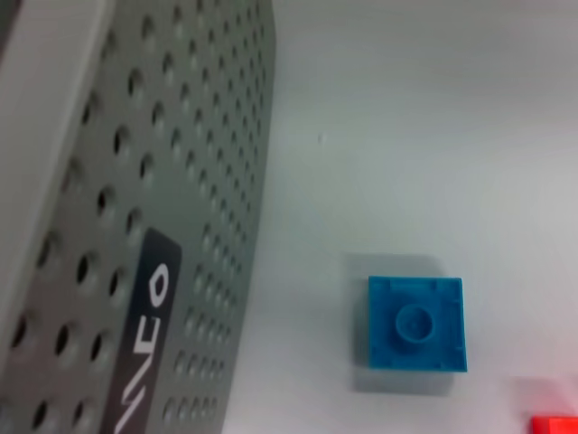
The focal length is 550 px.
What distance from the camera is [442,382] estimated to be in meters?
0.193

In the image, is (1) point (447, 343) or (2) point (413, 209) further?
(2) point (413, 209)

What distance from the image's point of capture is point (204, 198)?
0.131 metres

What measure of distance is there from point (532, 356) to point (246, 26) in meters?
0.146

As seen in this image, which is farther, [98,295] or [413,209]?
[413,209]

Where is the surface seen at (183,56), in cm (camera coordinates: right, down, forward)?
(-2.0, -3.2, 10.9)

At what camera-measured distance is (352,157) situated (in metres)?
0.222

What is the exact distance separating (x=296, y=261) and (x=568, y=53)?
13.9 centimetres

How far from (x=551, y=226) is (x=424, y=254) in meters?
0.047

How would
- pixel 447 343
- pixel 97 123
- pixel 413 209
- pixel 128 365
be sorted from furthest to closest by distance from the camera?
pixel 413 209
pixel 447 343
pixel 128 365
pixel 97 123

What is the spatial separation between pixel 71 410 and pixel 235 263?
3.62 inches

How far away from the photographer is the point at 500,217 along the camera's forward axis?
0.209 meters

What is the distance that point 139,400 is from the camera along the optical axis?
10.5cm

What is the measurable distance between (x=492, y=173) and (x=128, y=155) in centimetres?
16.5

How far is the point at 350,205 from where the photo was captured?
21.6cm

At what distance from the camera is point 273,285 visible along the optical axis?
0.210 metres

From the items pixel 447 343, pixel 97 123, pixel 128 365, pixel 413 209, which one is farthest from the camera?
pixel 413 209

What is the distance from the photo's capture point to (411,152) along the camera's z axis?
0.723ft

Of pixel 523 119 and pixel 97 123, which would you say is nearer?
pixel 97 123

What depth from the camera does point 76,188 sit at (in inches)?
2.84

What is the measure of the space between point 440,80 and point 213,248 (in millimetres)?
133

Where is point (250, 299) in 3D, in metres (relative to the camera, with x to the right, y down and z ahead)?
(-0.012, 0.030, 0.209)

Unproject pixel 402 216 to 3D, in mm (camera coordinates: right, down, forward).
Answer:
(46, -2, 213)
